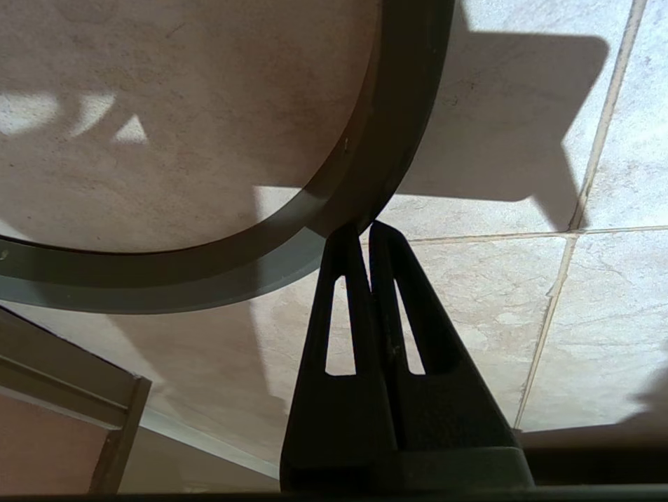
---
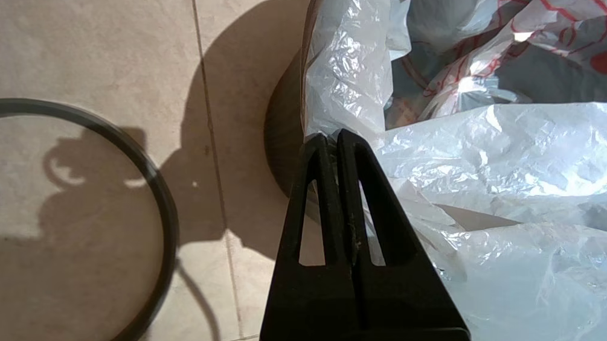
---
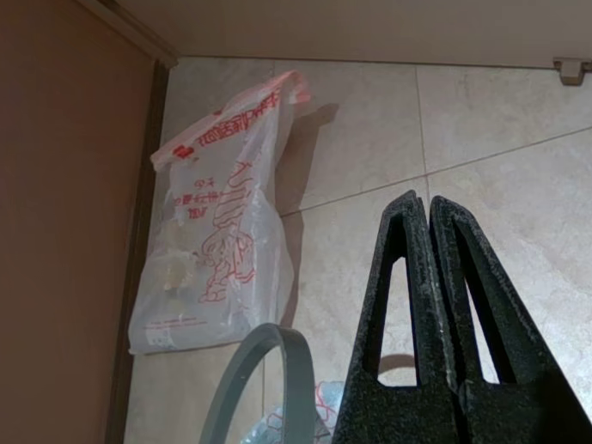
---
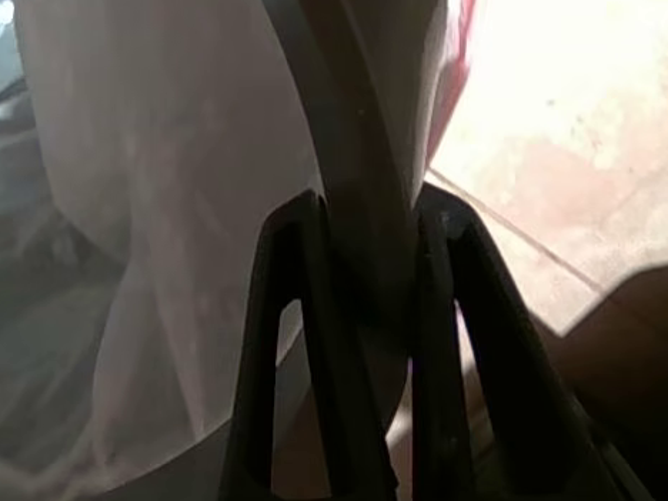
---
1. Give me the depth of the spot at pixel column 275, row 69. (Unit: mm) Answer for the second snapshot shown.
399
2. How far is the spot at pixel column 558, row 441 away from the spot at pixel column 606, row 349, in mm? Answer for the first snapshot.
184
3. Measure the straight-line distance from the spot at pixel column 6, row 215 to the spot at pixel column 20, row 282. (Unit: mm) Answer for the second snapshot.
61
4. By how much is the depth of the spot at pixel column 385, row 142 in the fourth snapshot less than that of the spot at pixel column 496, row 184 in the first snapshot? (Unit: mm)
34
